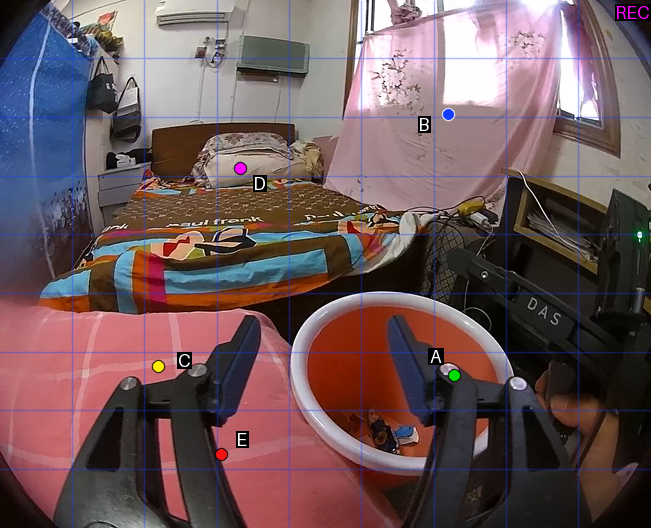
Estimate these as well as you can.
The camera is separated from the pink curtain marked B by 92.5 centimetres.
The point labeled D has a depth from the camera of 172.4 centimetres.
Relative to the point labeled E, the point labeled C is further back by 5.5 centimetres.
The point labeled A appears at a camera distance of 7.1 centimetres.
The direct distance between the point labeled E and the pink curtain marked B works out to 132.8 centimetres.
